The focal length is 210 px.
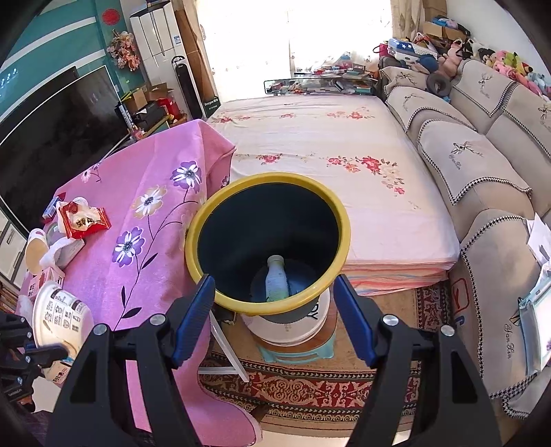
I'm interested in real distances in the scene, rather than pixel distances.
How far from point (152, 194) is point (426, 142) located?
4.238 ft

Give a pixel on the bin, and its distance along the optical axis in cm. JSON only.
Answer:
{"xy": [265, 192], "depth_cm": 36.7}

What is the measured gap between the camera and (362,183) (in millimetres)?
974

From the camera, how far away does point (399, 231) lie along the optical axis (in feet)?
2.509

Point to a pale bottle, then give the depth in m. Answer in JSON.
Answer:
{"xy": [277, 279], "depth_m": 0.424}

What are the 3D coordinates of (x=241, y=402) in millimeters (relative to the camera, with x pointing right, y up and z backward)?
(-127, -698, -609)

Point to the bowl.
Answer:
[59,316]

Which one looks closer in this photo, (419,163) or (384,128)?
(419,163)

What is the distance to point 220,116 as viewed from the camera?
187.7 centimetres

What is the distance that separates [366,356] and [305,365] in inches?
31.49

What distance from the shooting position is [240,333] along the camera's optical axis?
31.34 inches

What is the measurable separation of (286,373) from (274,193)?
703 mm

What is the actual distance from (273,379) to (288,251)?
580mm

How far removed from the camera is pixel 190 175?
0.326 metres

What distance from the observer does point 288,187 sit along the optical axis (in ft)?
1.152

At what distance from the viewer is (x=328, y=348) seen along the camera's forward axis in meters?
0.546

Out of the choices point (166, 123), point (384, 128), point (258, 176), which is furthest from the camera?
point (166, 123)

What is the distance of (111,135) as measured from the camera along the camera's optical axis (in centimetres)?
143.4

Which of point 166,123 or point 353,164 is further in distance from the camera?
point 166,123

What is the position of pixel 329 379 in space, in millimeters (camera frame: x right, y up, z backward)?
(212, -592, -630)
